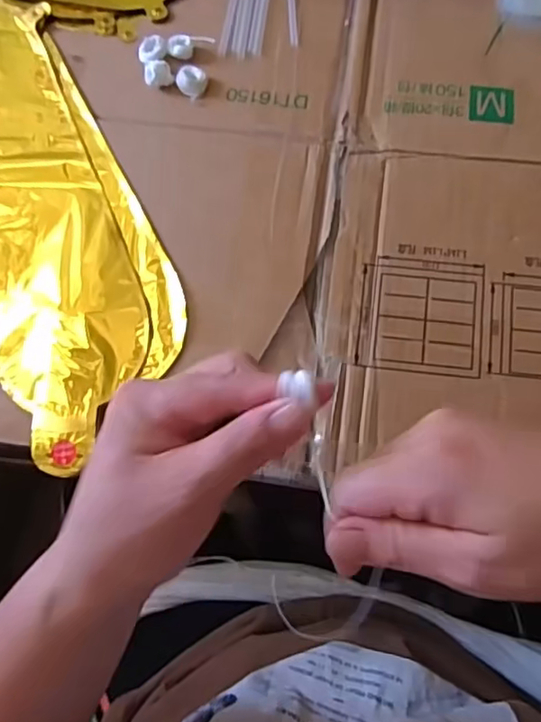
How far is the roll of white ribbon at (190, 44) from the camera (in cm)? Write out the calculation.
Endpoints: (166, 41), (214, 47)
Actual span: about 3.8 cm
Apparent span = sqrt((214 - 166)^2 + (47 - 41)^2) = 48 px
Focal length: about 590 px
Distance from the camera = focal length * actual span / apparent span = 590 * 3.8 / 48 = 46.7 cm
